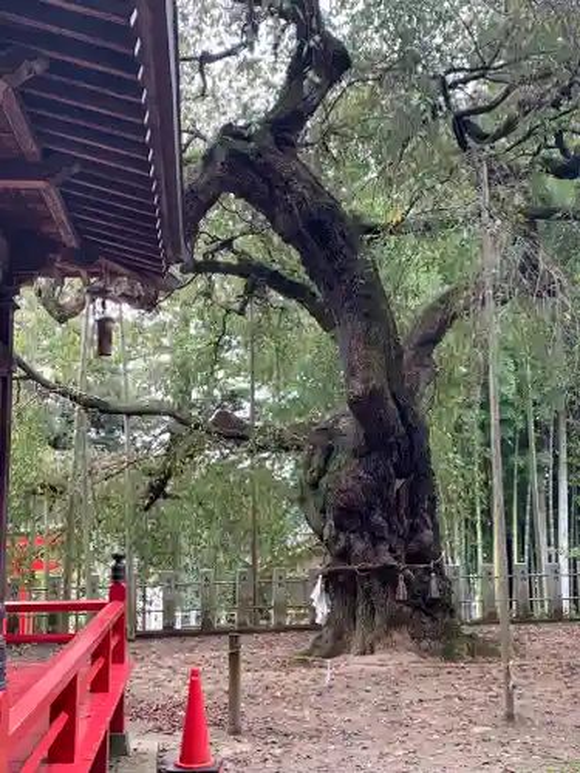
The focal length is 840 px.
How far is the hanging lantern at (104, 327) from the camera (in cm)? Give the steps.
Opposite edges: (105, 299), (105, 357)
Real span ~ 35.7 cm
Span in the image = 357 - 299 = 58 px
Depth = focal length * real span / span in the image = 840 * 35.7 / 58 = 517.0 cm
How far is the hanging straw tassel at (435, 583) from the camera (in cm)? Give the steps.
Opposite edges: (433, 570), (433, 599)
Real span ~ 27.9 cm
Span in the image = 599 - 570 = 29 px
Depth = focal length * real span / span in the image = 840 * 27.9 / 29 = 808.1 cm
